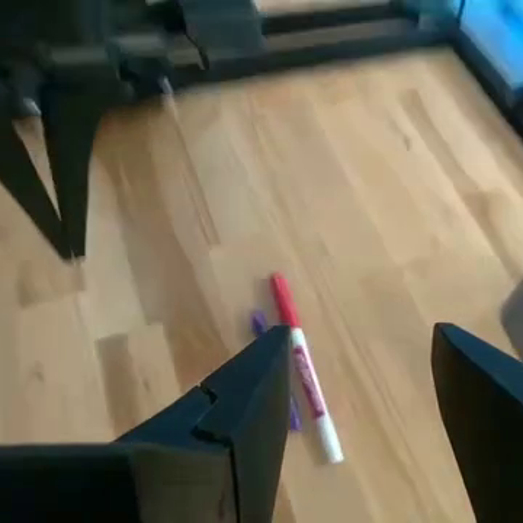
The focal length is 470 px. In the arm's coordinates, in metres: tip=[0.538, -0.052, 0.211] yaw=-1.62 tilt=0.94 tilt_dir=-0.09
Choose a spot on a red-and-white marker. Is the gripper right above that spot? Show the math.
Red-and-white marker: pixel (302, 369)
Where the gripper would land: (319, 482)
Error right in the picture: about -0.012 m
Error up in the picture: about 0.066 m
Picture right, in the arm's axes = (cos(yaw), sin(yaw)) = (cos(-1.62), sin(-1.62)) = (-0.049, -0.999)
Picture up, in the arm's axes = (-sin(yaw), cos(yaw)) = (0.999, -0.049)
Move = error right * picture right + error up * picture up = -0.012 * (-0.049, -0.999) + 0.066 * (0.999, -0.049) = (0.067, 0.009) m
New position = tip + move = (0.538, -0.052) + (0.067, 0.009) = (0.605, -0.043) m
Distance to move = sqrt(0.067^2 + 0.009^2) = 0.068 m
Lined up (within 0.02 m)? 0.068 >= 0.02, so no
